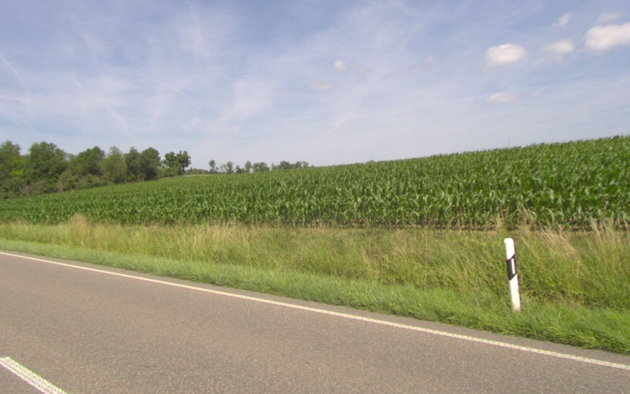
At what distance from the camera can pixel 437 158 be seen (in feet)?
105

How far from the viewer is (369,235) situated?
11.3 meters

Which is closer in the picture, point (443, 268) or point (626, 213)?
point (443, 268)

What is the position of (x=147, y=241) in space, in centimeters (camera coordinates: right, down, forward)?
(-524, 133, 1466)

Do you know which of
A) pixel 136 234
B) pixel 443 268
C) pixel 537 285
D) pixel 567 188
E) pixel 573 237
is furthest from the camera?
pixel 136 234

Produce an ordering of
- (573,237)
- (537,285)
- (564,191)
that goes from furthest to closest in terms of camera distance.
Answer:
(564,191)
(573,237)
(537,285)

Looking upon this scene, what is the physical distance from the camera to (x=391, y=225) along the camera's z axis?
39.3 feet

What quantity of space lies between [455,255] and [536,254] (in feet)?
4.33

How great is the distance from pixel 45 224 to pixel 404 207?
69.8ft

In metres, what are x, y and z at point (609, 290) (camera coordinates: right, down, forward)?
(4.13, 1.27, 6.81)

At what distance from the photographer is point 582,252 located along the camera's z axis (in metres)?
7.33

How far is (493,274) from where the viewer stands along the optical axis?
8022 mm

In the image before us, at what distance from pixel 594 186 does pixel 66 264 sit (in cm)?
1358

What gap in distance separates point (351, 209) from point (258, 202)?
4.05 metres

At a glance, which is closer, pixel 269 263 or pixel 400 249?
pixel 400 249

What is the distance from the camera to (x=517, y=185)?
12081 mm

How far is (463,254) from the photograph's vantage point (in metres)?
8.66

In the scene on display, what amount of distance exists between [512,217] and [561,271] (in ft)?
17.3

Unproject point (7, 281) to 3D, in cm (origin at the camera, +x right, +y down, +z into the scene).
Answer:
(-629, 167, 952)

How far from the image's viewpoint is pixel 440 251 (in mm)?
9460

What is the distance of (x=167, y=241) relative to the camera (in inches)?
558

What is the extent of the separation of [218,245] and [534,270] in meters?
7.85

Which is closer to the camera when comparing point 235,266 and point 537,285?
point 537,285
